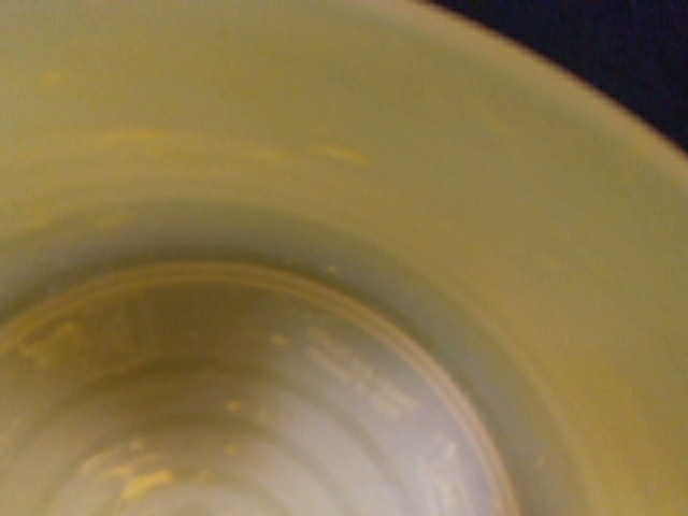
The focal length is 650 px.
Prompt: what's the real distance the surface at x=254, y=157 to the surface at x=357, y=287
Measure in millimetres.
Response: 22

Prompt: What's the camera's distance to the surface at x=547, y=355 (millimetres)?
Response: 63

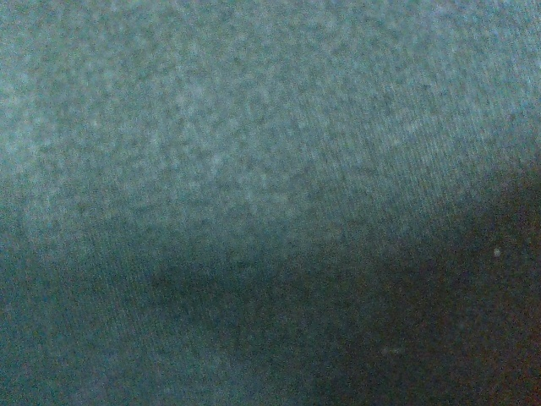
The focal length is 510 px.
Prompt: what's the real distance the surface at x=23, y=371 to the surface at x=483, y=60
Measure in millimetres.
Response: 76

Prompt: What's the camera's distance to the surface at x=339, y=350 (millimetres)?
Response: 70

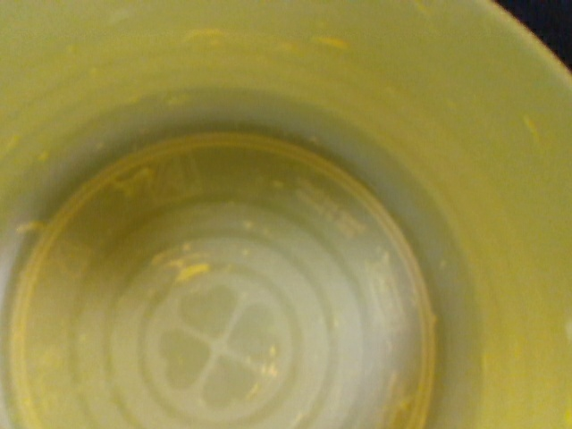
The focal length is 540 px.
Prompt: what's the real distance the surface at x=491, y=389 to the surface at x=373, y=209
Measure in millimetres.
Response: 37

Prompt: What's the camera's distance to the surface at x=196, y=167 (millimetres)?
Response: 106

